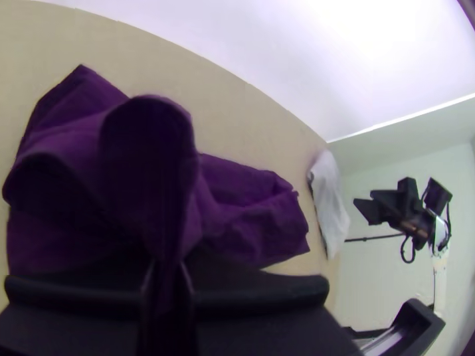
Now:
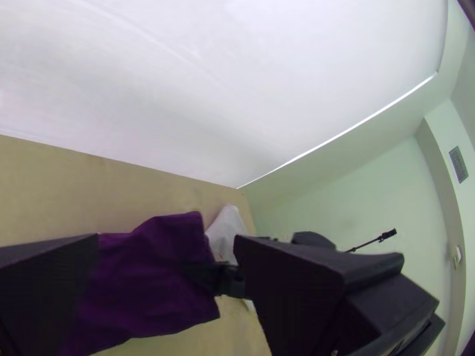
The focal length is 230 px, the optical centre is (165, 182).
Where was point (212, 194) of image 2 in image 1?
[312, 139]
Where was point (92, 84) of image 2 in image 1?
[232, 9]
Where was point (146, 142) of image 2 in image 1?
[260, 77]
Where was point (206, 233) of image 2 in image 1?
[312, 170]
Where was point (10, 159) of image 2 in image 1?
[160, 55]
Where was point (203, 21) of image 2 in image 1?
out of view
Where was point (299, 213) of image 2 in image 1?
[360, 188]
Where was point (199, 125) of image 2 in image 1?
[309, 71]
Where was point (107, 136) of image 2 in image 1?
[228, 63]
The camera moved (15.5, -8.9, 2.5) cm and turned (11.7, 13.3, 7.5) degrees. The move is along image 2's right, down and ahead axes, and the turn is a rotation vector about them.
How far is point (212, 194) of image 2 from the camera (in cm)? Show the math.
Match in image 1: (312, 139)
Lens distortion: too large to triangulate
Estimated depth ~ 70.6 cm
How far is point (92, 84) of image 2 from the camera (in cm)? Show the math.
Match in image 1: (232, 9)
Lens distortion: too large to triangulate
Estimated depth ~ 42.8 cm
